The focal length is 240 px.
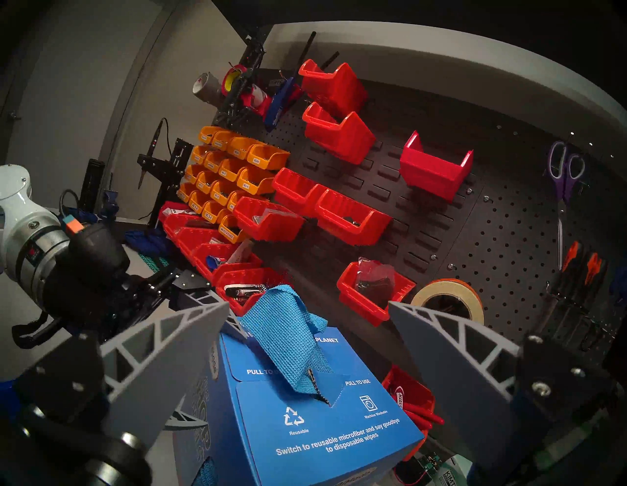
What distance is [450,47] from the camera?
1.864 feet

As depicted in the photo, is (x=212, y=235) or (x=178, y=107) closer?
(x=212, y=235)

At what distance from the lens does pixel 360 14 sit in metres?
0.56

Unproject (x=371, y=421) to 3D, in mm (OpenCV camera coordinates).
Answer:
(58, 169, 203)

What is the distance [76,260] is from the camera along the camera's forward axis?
137 millimetres

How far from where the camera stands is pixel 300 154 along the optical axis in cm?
67.5

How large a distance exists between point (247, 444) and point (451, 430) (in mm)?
484

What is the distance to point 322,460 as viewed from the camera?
0.483ft

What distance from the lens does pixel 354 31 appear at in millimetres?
731

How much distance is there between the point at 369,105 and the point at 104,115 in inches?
88.49

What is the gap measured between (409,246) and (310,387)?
393 mm

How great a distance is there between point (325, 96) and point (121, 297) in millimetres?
519

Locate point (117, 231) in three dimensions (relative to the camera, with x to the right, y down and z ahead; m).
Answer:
(-0.643, -0.034, 0.723)

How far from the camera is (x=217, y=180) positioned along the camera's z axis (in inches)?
32.17

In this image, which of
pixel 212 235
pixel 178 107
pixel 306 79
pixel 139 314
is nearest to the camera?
pixel 139 314

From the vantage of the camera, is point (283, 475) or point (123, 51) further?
point (123, 51)

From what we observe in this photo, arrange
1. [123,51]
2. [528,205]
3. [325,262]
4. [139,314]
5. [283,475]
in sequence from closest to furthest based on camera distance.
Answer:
[283,475] < [139,314] < [528,205] < [325,262] < [123,51]

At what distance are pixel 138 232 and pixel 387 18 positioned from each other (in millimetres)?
996

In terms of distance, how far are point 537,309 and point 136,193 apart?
2150 mm

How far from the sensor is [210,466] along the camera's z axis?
166mm

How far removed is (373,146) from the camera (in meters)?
0.56

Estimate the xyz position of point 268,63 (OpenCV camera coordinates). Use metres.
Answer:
(-0.174, -0.759, 0.937)

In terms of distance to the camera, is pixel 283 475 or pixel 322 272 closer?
pixel 283 475
